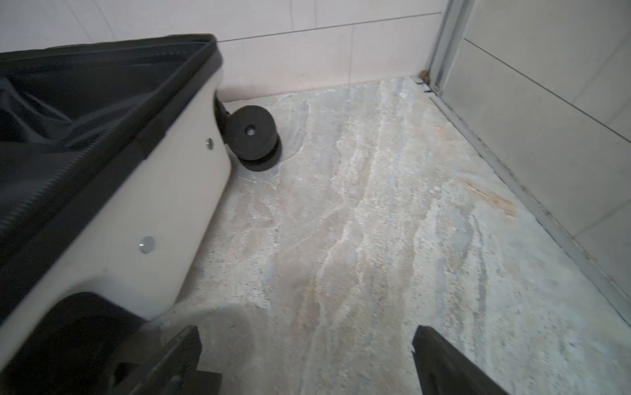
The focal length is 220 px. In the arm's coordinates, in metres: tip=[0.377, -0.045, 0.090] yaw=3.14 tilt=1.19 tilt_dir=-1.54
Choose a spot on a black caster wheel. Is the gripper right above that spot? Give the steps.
Black caster wheel: pixel (250, 136)
Going straight down, the gripper lands at: (319, 362)
Error right in the image ≈ -0.066 m
Error up in the image ≈ 0.183 m
Image right, in the arm's axes = (cos(yaw), sin(yaw)) = (cos(3.14), sin(3.14)) = (-1.000, 0.002)
Image up, in the arm's axes = (-sin(yaw), cos(yaw)) = (-0.002, -1.000)
Move = error right · image right + error up · image up = -0.066 · (-1.000, 0.002) + 0.183 · (-0.002, -1.000) = (0.066, -0.183) m
Target = tip + move = (0.377, -0.045) + (0.066, -0.183) = (0.443, -0.228) m
Length of the move = √(0.066² + (-0.183)²) = 0.195 m
Lined up (within 0.02 m)? 0.195 ≥ 0.02, so no
